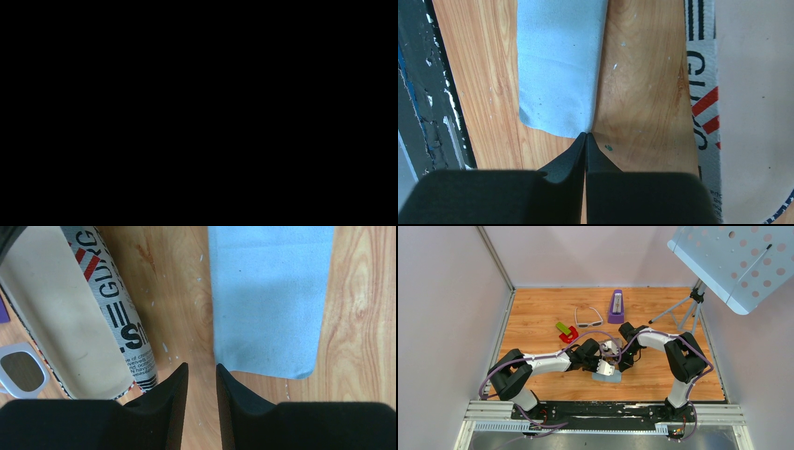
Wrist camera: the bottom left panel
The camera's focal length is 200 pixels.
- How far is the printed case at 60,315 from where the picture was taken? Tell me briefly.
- From where the picture was taken, the printed case at 60,315 is about 0.17 m away.
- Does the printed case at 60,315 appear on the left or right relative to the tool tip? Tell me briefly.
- The printed case at 60,315 lies to the gripper's left.
